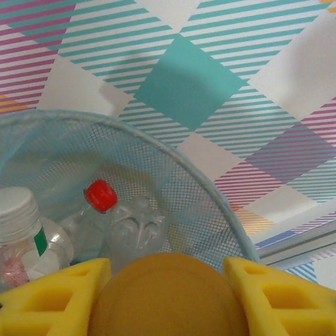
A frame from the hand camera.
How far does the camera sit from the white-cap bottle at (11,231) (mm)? Somewhere near 190 millimeters.
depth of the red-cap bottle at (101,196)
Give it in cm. Estimated at 26.5 centimeters.
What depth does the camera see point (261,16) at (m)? The camera is 0.237 meters from point (261,16).
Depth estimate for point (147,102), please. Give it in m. The camera is 0.314 meters from point (147,102).
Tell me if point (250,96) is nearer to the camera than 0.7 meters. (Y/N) Y
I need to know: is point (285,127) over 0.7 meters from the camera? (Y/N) N
